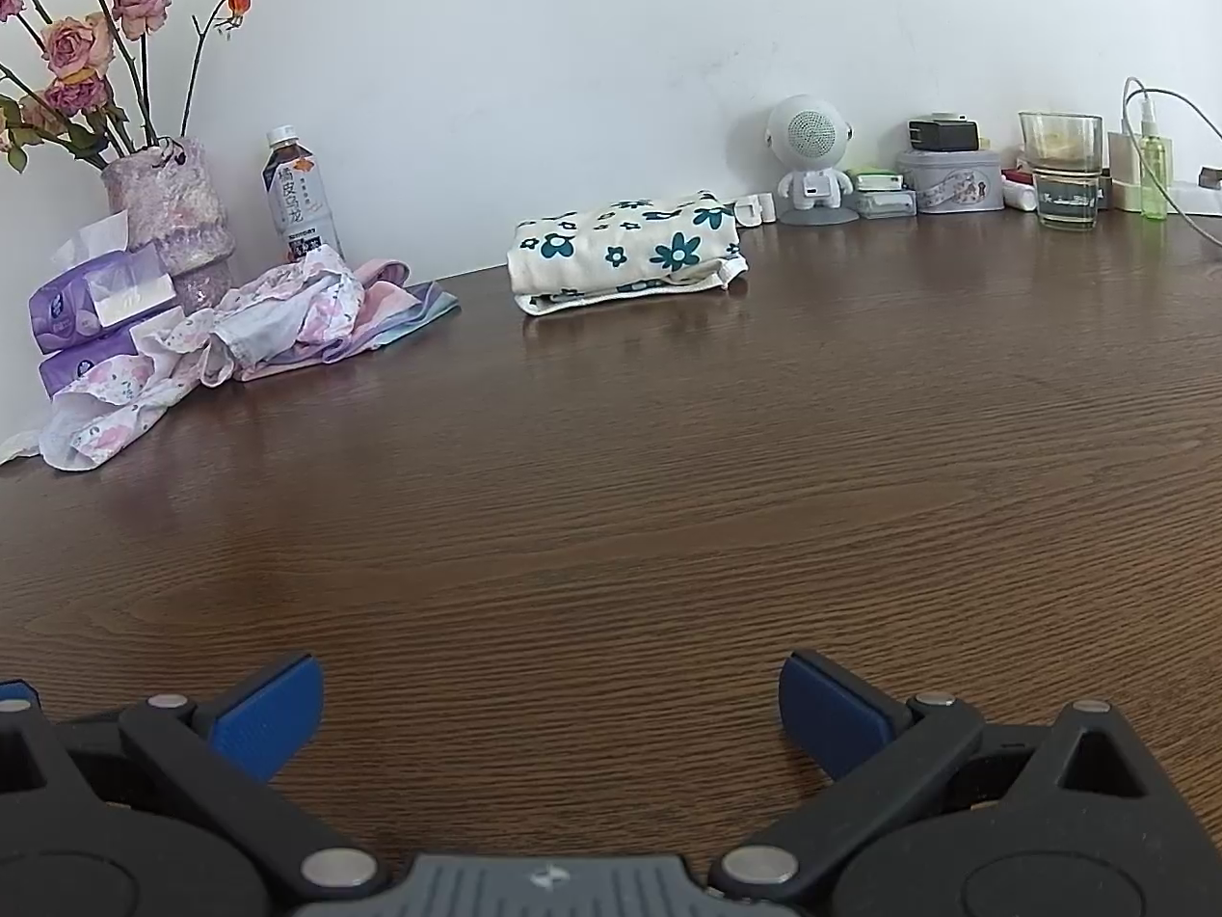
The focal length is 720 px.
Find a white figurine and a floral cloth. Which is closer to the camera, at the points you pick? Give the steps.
White figurine: pixel (807, 132), depth ≈ 61.4 cm
Floral cloth: pixel (620, 250), depth ≈ 48.1 cm
Depths: 48.1 < 61.4
Closer to the camera: floral cloth
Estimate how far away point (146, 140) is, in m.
0.607
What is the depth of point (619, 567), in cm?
22.0
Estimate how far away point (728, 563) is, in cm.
20.9
